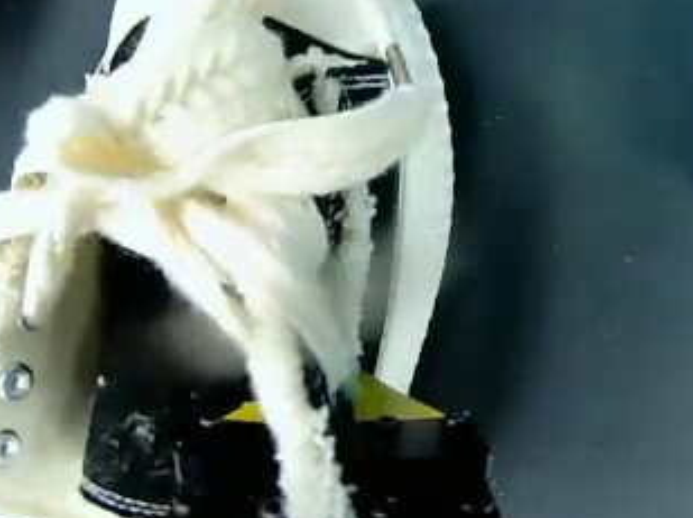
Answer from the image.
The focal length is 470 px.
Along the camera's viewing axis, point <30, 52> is 16.1 centimetres out.
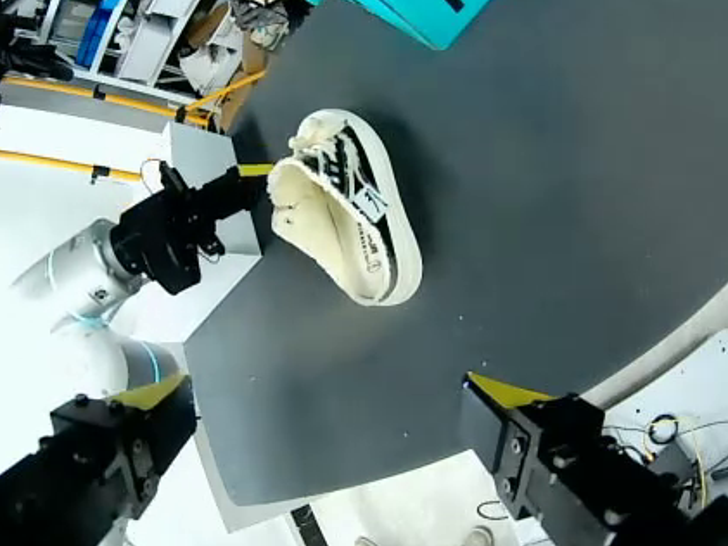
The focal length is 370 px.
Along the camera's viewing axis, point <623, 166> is 24.2 centimetres out.
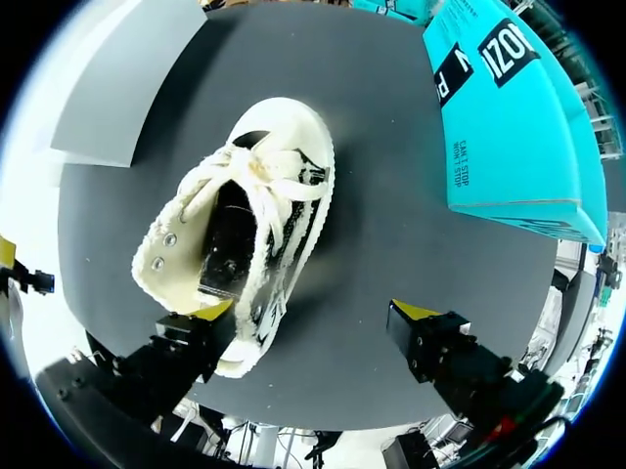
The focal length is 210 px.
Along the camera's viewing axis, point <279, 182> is 11.2 centimetres out.
